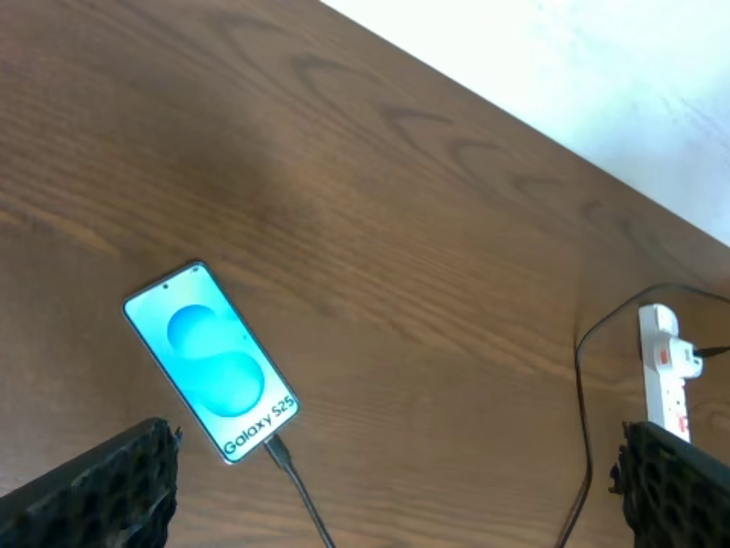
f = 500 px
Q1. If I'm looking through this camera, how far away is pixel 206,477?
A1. 37 centimeters

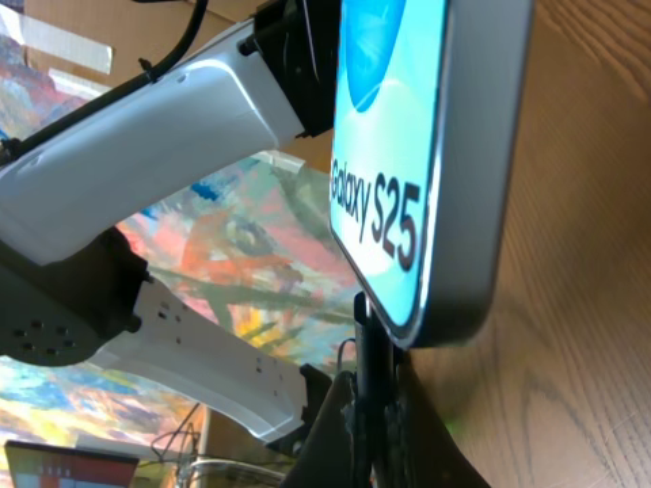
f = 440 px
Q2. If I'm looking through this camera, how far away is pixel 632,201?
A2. 33 centimeters

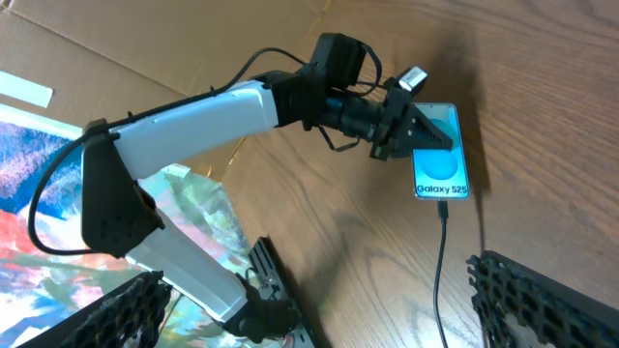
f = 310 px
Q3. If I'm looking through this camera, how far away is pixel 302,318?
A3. 56 centimeters

